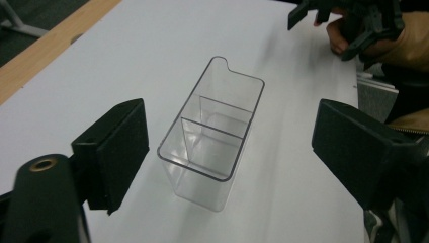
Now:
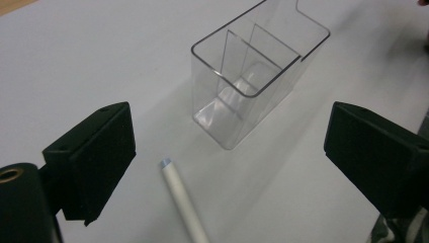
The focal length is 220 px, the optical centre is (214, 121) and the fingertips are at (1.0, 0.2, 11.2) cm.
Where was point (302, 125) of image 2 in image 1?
[272, 157]
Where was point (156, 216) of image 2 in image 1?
out of view
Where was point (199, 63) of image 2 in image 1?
[168, 163]
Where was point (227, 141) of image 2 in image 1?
[215, 203]
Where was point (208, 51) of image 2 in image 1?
[171, 144]
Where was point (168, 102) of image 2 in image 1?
[146, 187]
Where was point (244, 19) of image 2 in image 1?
[191, 99]
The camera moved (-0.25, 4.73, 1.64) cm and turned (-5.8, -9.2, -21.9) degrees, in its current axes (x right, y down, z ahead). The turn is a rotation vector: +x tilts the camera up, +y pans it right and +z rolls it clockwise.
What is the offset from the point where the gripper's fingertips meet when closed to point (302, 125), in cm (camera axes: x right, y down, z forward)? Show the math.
In image 1: (272, 157)
Lens distortion: small
Corrected for the turn = (272, 157) rotated by (5.8, 9.2, 21.9) degrees = (295, 163)
Shift in y = 163 - 125 = 38 px
Pixels from centre = 163 - 121 = 42 px
Depth = (focal length · move down - pixels from centre · move ahead) / shift = (220 · 4.73 - 42 · 1.64) / 38 = (1040.6 - 68.88) / 38 = 971.72 / 38 = 25.6 cm
Right of the camera = (x - centre x) · depth / focal length = (302 - 214) · 25.6 / 220 = 10.2 cm
Down from the camera = (y - centre y) · depth / focal length = (125 - 121) · 25.6 / 220 = 0.5 cm
From the fingertips = (right, down, depth) - fingertips = (10.2, 0.5, 25.6) - (1.0, 0.2, 11.2) = (9.2, 0.3, 14.4) cm
Between the fingers? no
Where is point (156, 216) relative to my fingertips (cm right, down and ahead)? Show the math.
In image 1: out of view, so can't triangulate
Estimated depth ≈ 20.1 cm
Right of the camera = (x - centre x) · depth / focal length = (156 - 214) · 20.1 / 220 = -5.3 cm
Down from the camera = (y - centre y) · depth / focal length = (216 - 121) · 20.1 / 220 = 8.7 cm
From the fingertips = (right, down, depth) - fingertips = (-5.3, 8.7, 20.1) - (1.0, 0.2, 11.2) = (-6.3, 8.5, 8.9) cm
Between the fingers? no
